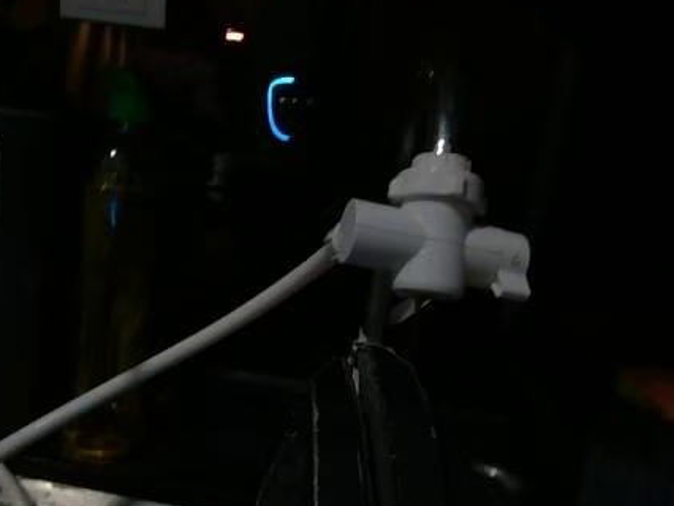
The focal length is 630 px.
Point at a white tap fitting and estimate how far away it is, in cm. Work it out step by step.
Location: (424, 239)
Endpoints: (429, 296), (432, 154)
Apparent size = sqrt((432 - 429)^2 + (296 - 154)^2) = 142 px
Real size ≈ 5.9 cm
Depth = focal length * real size / apparent size = 630 * 5.9 / 142 = 26.2 cm
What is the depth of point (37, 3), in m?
0.471
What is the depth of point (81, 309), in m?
0.426
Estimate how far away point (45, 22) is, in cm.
47.3
